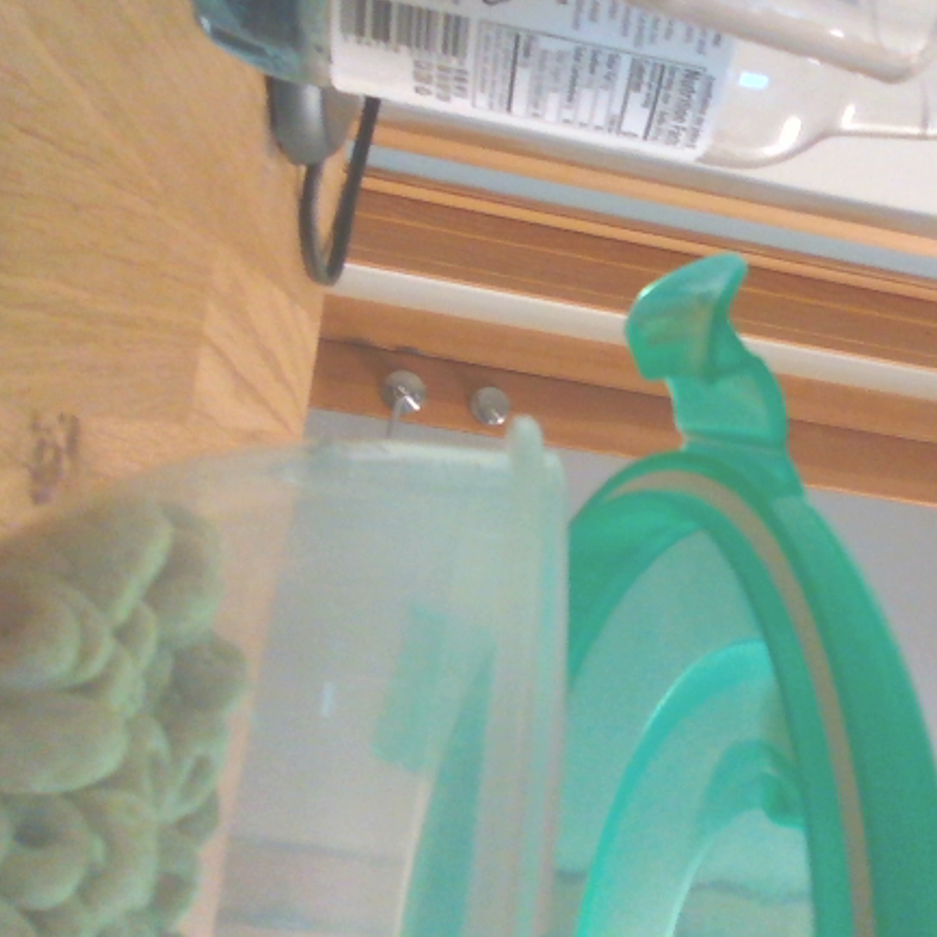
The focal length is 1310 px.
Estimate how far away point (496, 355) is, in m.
1.891
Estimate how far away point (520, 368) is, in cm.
190.0
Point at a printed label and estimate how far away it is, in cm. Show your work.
Location: (446, 27)
Opposite edges: (334, 0), (720, 81)
Span in pixels = sqrt((720 - 334)^2 + (81 - 0)^2) = 394 px
Physical span ≈ 8.2 cm
Depth = focal length * physical span / span in pixels = 1310 * 8.2 / 394 = 27.3 cm
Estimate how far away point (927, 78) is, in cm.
30.2
